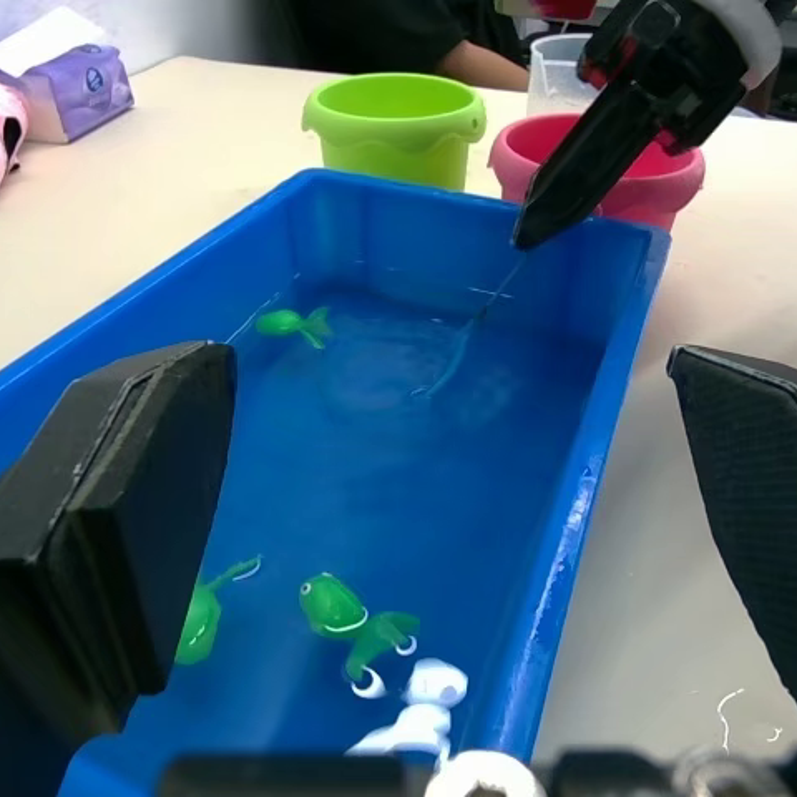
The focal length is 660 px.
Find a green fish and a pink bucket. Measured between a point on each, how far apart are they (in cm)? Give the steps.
Green fish: at (284, 322), depth ≈ 33.9 cm
Pink bucket: at (528, 140), depth ≈ 37.0 cm
Gap in the image plane ≈ 17.0 cm
Depth gap = 37.0 − 33.9 = 3.1 cm
Total distance = √(gap in the image plane² + depth gap²) = √(17.0² + 3.1²) = 17.3 cm
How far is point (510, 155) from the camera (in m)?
0.316
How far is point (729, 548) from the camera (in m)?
0.084
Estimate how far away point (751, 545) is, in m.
0.078
